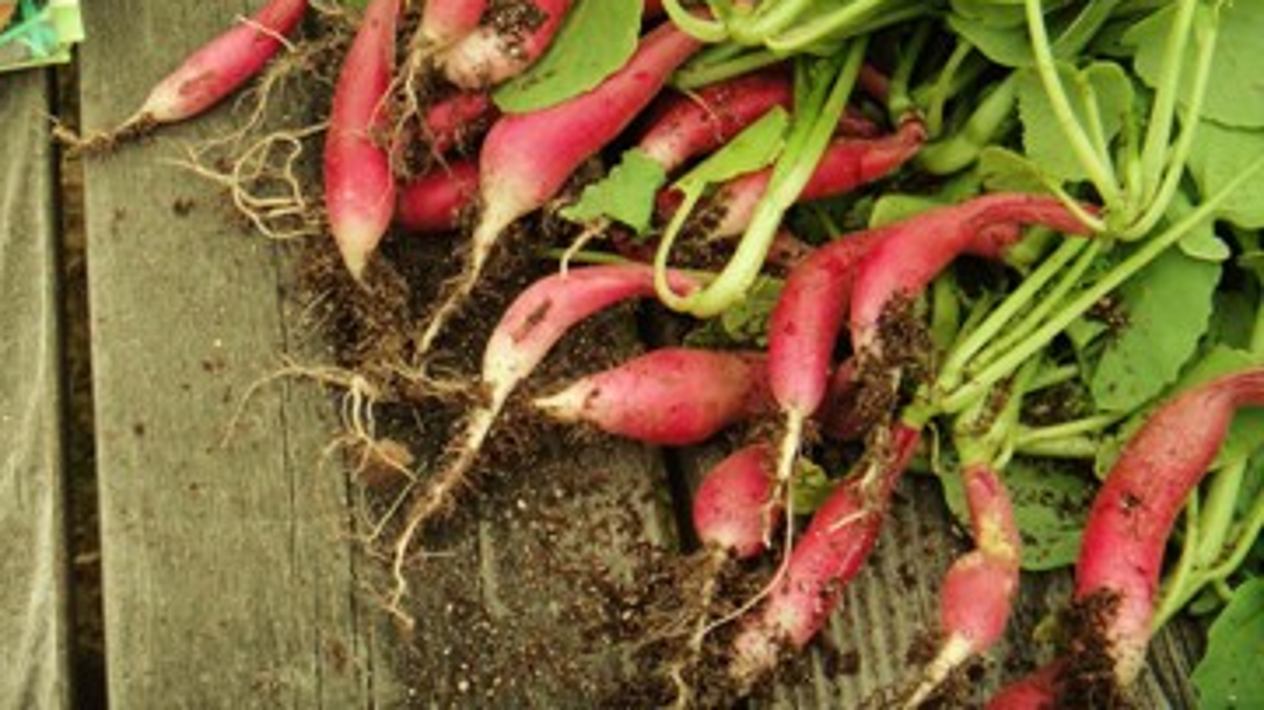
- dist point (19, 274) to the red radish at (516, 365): 5 inches.
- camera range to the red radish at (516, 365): 24 inches.
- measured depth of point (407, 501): 24 inches.
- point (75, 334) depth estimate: 26 inches.
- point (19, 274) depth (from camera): 26 inches.
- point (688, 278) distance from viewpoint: 24 inches.
